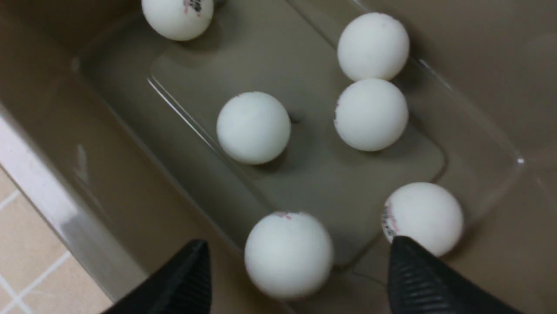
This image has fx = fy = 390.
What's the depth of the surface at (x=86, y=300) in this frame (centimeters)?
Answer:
21.4 centimeters.
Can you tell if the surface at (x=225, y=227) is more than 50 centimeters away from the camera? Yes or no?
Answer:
No.
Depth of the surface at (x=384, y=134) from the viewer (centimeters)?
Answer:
20.7 centimeters.
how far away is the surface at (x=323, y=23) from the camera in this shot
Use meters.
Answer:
0.253 meters.
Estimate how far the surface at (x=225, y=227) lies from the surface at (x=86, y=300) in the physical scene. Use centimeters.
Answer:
8.3 centimeters.
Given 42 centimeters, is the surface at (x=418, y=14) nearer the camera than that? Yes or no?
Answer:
Yes.
